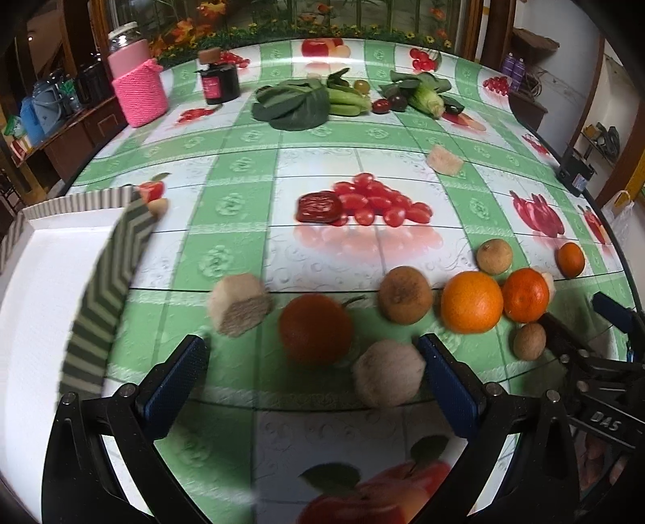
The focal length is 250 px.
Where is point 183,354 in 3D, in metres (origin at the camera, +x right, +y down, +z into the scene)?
(-0.052, 0.037, 0.088)

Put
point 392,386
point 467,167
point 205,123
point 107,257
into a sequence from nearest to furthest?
point 392,386
point 107,257
point 467,167
point 205,123

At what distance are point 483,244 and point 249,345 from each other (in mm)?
149

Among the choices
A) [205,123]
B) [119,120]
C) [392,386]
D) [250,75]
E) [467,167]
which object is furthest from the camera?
[250,75]

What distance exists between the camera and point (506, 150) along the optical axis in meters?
0.235

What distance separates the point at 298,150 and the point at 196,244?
0.393 feet

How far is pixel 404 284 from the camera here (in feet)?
0.347

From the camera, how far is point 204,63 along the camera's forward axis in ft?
0.783

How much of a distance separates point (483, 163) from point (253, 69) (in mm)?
417

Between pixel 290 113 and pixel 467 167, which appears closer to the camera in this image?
pixel 467 167

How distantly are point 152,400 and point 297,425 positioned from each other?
62 millimetres

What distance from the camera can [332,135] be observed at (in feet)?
0.713

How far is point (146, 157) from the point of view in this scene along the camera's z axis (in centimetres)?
22.0

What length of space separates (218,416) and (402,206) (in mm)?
168

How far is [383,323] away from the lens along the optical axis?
0.390 feet

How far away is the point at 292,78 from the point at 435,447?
1.633 feet

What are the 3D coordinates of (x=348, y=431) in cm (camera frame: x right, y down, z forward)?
(1.7, 7.3, 9.0)

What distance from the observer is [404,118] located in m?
0.251

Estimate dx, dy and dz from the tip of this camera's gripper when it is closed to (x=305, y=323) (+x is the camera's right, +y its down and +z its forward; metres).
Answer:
(-0.002, -0.012, -0.038)

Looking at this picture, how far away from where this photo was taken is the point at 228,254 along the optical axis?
0.470 feet

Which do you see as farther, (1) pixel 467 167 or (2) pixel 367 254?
(1) pixel 467 167

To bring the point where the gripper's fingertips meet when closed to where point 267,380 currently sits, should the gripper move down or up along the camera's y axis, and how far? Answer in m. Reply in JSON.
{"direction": "down", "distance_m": 0.019}

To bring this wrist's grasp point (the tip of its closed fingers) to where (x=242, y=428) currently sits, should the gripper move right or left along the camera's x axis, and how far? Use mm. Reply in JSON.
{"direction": "left", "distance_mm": 30}

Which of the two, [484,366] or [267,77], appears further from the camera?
[267,77]

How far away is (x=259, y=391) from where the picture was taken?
10.1 cm

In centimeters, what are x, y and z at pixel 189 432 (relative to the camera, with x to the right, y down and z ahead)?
(-5.7, 7.9, 8.7)

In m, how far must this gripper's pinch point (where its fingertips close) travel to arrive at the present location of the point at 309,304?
0.039
